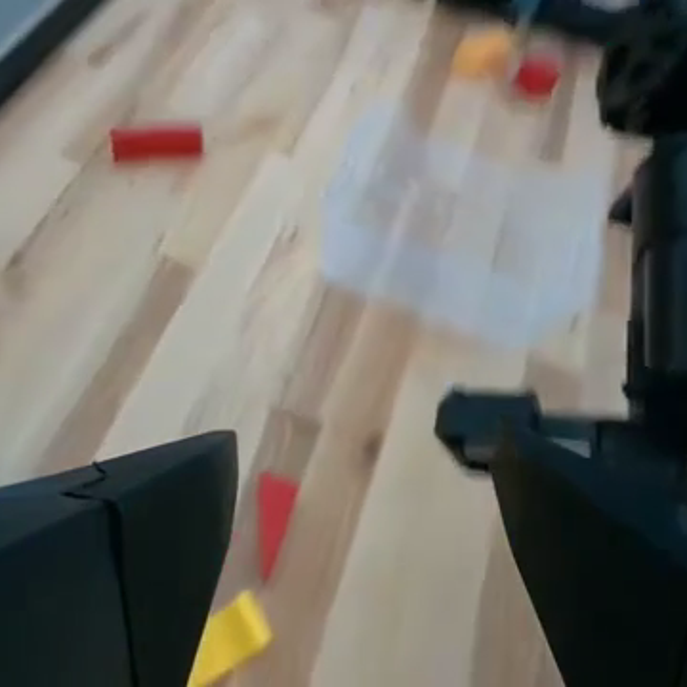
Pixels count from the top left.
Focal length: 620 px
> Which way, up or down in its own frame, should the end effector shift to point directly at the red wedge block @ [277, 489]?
down
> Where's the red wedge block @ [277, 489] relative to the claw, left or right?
left
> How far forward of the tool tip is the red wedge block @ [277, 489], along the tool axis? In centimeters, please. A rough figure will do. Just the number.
25
